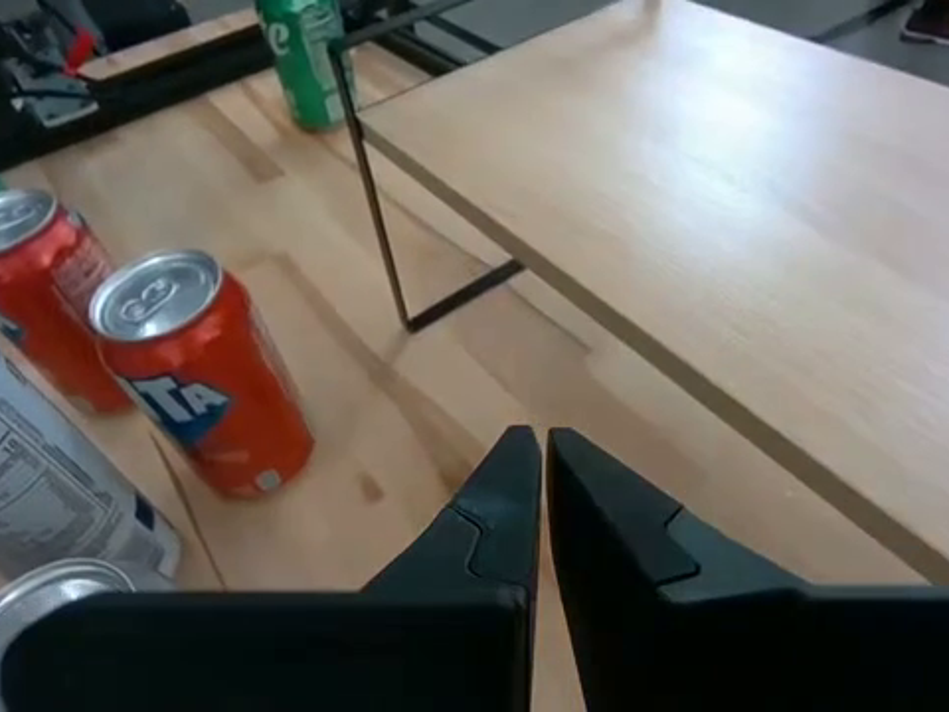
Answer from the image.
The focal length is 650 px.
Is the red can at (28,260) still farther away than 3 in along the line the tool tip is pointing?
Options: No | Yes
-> Yes
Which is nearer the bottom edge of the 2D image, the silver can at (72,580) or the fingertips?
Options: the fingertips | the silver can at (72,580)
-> the silver can at (72,580)
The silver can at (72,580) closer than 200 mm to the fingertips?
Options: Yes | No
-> Yes
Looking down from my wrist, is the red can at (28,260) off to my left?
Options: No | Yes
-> Yes
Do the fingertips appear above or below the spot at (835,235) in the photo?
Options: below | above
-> below
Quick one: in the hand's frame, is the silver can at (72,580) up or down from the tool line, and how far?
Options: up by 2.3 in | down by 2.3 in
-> down by 2.3 in
